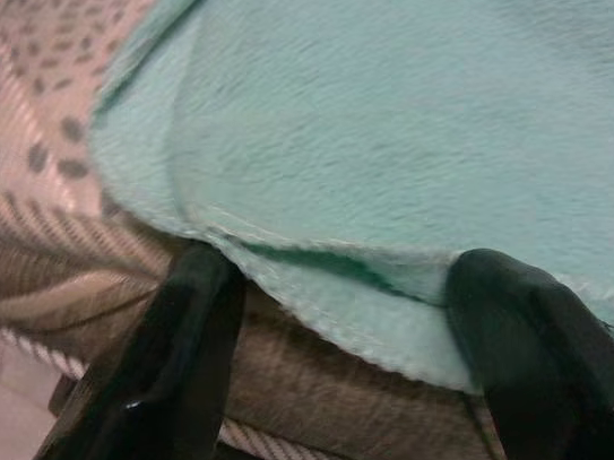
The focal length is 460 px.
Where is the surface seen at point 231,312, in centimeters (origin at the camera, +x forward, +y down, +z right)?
(8.8, 1.6, -1.5)

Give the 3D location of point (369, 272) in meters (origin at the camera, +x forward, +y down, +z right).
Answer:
(0.107, 0.010, 0.015)

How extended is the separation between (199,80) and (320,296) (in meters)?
0.06

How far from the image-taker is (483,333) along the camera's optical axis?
0.09 meters

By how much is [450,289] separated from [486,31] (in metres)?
0.08

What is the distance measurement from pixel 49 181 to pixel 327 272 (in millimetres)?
72

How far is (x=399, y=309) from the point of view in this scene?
0.11 m

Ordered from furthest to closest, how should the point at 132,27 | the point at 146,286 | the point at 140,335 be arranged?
1. the point at 132,27
2. the point at 146,286
3. the point at 140,335

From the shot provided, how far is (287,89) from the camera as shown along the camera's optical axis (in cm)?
11.8

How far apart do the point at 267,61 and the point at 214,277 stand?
66 mm

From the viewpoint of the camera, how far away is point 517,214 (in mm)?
108

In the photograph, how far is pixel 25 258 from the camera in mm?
118

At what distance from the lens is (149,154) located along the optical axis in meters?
0.11

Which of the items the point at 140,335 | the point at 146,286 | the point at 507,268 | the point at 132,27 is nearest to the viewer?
the point at 140,335

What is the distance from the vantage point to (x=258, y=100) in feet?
0.38

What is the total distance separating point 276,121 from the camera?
0.373 ft

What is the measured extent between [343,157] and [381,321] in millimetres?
40

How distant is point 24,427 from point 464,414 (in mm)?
572

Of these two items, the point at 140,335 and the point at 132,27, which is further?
the point at 132,27

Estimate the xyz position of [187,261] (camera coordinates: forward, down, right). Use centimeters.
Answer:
(8.8, 0.6, -2.3)

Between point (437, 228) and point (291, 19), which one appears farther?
point (291, 19)

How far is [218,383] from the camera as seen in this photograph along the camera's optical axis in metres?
0.08

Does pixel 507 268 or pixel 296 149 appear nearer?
pixel 507 268
